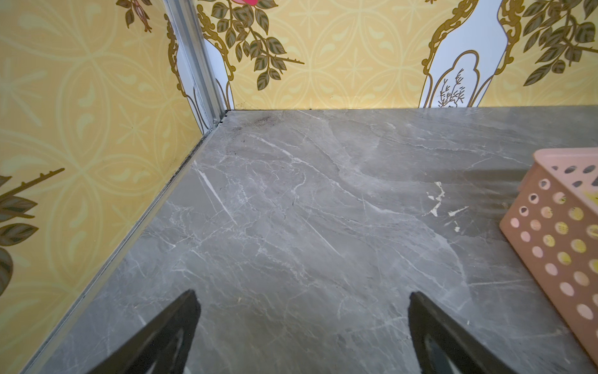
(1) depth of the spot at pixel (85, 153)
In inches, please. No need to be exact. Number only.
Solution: 10
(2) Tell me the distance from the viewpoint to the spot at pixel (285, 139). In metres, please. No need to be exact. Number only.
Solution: 0.38
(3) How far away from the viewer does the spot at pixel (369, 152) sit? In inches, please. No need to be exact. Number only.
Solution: 13
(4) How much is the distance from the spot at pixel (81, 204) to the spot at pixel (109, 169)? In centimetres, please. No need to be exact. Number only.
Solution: 5
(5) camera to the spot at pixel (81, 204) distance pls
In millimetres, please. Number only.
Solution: 252
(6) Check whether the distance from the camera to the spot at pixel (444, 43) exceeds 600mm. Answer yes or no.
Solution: no
